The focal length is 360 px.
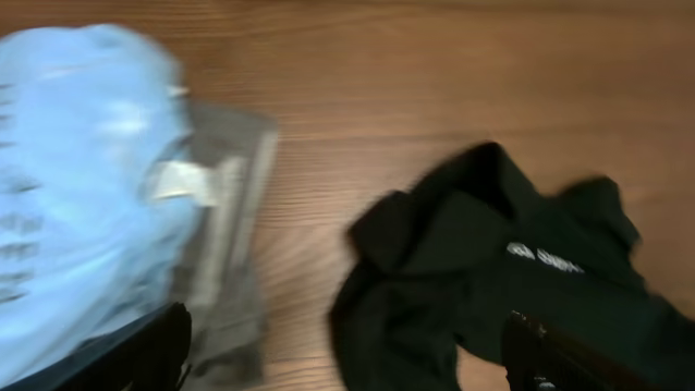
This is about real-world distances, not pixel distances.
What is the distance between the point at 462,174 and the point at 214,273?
0.26 metres

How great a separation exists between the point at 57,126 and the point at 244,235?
0.14 m

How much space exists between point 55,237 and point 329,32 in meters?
0.32

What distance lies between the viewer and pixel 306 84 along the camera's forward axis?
1.253 ft

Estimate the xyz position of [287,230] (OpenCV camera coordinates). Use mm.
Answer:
(-60, 34, 350)

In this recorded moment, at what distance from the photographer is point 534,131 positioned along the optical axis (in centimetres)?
42.2

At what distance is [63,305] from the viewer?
0.22 meters

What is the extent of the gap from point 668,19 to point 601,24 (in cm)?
11.2

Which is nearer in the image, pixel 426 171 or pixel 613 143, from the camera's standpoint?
pixel 426 171

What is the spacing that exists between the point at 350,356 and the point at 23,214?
0.25 metres

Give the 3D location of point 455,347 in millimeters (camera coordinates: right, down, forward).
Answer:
(102, 144, 331)

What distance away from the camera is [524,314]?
34.0 cm

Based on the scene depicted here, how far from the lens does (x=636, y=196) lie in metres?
0.43

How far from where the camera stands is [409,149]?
1.277ft

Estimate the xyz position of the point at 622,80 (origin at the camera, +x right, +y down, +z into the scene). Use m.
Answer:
(0.363, -0.152, 0.461)

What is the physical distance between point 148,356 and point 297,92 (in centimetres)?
33.6

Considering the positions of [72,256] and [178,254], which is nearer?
[72,256]

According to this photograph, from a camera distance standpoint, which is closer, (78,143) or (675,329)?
(78,143)

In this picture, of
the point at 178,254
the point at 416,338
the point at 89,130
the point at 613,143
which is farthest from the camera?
the point at 613,143

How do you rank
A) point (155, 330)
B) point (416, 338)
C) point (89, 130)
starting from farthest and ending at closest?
1. point (416, 338)
2. point (89, 130)
3. point (155, 330)

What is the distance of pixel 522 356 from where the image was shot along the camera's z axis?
8.5 cm

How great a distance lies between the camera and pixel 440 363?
309 millimetres

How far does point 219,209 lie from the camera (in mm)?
258
